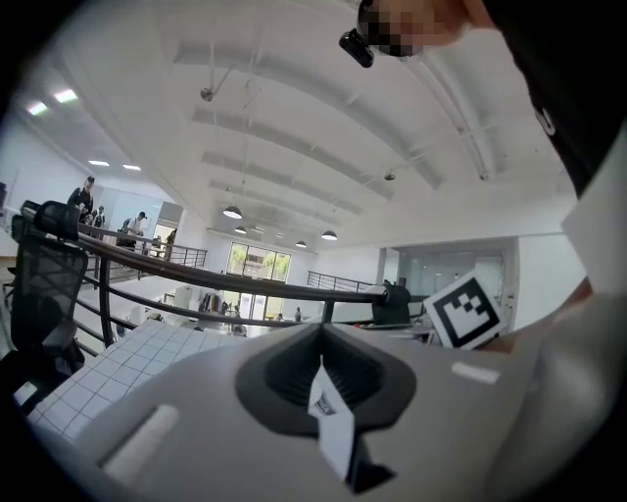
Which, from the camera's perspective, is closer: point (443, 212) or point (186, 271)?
point (186, 271)

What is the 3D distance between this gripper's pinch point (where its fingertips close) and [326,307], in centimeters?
87.2

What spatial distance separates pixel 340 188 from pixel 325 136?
1.92 m

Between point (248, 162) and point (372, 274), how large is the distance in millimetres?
5136

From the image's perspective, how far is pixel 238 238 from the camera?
18.987ft

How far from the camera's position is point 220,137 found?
8.759ft

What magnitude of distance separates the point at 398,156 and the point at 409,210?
1.81 metres

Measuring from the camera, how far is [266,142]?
2.86m

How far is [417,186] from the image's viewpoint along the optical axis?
330.3 cm

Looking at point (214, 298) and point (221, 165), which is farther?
point (214, 298)

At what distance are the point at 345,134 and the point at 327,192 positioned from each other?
2.32m

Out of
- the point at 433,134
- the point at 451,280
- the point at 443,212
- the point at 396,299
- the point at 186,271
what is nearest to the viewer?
the point at 186,271

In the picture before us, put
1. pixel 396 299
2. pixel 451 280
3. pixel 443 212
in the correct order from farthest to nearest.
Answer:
pixel 451 280 > pixel 443 212 > pixel 396 299

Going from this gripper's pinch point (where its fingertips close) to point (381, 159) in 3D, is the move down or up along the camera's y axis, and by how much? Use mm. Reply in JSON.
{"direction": "up", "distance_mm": 2135}

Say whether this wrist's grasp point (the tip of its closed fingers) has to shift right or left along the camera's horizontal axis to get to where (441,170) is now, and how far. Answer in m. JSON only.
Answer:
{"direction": "right", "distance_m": 2.784}

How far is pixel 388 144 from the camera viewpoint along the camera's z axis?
2.17 metres

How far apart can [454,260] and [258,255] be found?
7.13 metres

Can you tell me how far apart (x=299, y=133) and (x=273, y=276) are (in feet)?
16.87

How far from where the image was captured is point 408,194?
3784 mm

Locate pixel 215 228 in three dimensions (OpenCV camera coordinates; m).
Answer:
(-4.295, -0.921, 5.506)

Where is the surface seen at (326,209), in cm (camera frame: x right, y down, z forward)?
(39.1, -158.8, 553.3)

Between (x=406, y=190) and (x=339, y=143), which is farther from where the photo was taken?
(x=406, y=190)

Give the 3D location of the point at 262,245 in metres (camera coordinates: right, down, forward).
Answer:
(-2.319, -0.215, 6.064)

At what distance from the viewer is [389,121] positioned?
1.86 metres

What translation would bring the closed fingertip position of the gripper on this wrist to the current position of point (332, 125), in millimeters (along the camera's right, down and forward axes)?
(296, -2436, 2182)

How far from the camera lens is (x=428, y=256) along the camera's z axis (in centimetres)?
422.1

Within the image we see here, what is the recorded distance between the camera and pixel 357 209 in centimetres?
535.7
